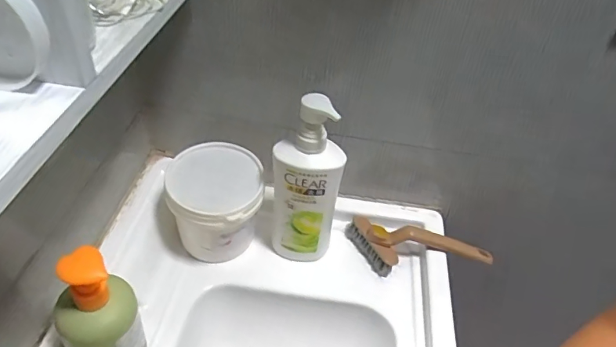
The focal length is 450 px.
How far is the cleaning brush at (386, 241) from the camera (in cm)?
64.4
